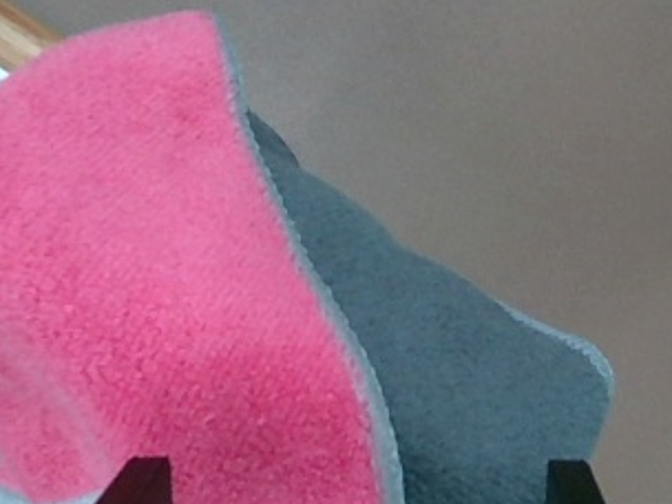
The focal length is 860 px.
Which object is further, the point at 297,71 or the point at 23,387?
the point at 297,71

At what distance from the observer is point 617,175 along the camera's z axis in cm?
34.0

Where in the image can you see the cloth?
[131,295]

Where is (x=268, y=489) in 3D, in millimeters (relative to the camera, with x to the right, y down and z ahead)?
(-12, 44, 167)

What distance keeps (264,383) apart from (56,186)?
0.185 ft

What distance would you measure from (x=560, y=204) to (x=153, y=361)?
0.212 meters

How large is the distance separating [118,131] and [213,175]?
0.87 inches

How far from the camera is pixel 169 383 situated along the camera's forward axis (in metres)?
0.166

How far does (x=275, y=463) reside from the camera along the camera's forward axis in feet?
0.541

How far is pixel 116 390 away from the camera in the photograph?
0.550 ft

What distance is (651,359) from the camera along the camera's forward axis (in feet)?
1.069

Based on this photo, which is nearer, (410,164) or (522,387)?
(522,387)

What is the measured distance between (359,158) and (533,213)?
72mm

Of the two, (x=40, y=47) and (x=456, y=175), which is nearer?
(x=40, y=47)

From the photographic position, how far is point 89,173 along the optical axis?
17.8cm

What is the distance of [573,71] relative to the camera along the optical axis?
348mm

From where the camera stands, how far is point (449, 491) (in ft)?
0.547

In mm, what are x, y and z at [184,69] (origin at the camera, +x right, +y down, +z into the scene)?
(-36, -44, 205)
